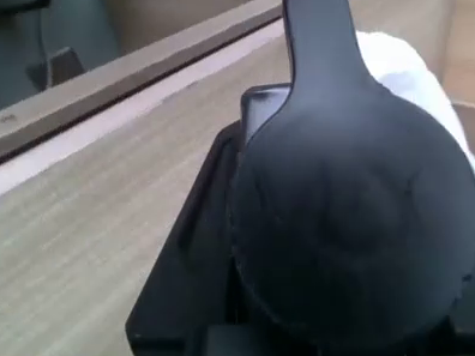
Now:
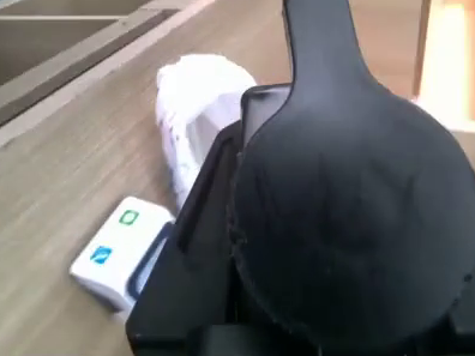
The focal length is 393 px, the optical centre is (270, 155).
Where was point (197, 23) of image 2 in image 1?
out of view
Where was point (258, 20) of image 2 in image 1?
[416, 5]
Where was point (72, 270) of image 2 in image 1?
hidden
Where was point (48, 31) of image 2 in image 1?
out of view
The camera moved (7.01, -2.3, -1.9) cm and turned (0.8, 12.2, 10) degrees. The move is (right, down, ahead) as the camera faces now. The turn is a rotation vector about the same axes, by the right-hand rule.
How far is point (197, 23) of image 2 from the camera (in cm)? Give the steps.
Match in image 1: out of view, so can't triangulate
Depth by eye ≈ 48.8 cm
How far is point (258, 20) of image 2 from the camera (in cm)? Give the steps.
Match in image 1: (416, 5)
Lens distortion: small
With the camera's turn undone = (416, 5) rotated by (-0.8, -12.2, -10) degrees = (301, 3)
Parallax in x = 301 - 258 = 43 px
Pixels from centre = 301 - 270 = 31 px
Depth = (focal length · move right - pixels from centre · move ahead) / parallax = (393 · 7.01 - 31 · (-1.9)) / 43 = (2754.93 - (-58.9)) / 43 = 2813.83 / 43 = 65.4 cm
